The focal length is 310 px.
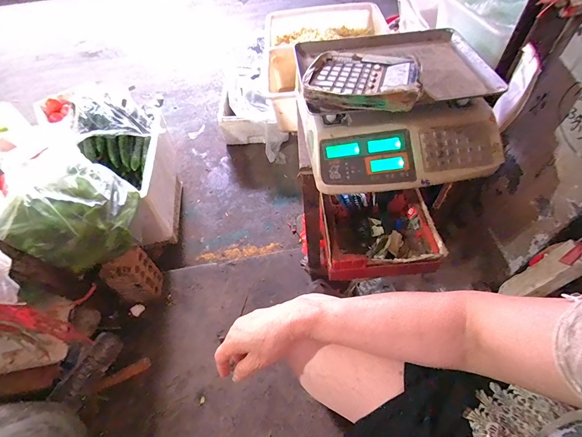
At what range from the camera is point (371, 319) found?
1.200 ft

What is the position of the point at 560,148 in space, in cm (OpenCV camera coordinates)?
(50.8, -13.2, 58.3)

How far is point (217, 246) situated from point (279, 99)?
0.634m

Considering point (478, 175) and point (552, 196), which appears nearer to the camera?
point (478, 175)

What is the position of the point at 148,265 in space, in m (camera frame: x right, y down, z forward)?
(-0.401, 0.133, 0.860)

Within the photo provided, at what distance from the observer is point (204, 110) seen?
160.1 centimetres

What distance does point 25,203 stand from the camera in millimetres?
615

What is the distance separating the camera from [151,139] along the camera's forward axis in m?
1.049

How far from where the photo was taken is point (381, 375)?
1.226 ft

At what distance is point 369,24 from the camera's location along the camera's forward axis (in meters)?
1.058

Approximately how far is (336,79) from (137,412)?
88.0 cm

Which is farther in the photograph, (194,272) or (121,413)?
(194,272)

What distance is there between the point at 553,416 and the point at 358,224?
0.480 meters

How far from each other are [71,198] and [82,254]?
5.14 inches

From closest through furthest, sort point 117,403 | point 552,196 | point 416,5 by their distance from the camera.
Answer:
point 552,196 → point 117,403 → point 416,5

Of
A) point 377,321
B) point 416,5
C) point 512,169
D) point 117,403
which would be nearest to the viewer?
point 377,321

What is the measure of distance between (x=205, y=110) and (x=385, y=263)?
1.320m

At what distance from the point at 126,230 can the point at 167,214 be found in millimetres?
262

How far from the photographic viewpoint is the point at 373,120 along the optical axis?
52.8 cm

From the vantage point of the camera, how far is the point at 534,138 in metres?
0.640

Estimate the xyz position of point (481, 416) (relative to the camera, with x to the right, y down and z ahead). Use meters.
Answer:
(0.206, 0.214, 0.334)

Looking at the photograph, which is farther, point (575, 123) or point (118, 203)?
point (118, 203)

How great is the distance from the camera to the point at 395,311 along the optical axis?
1.196ft
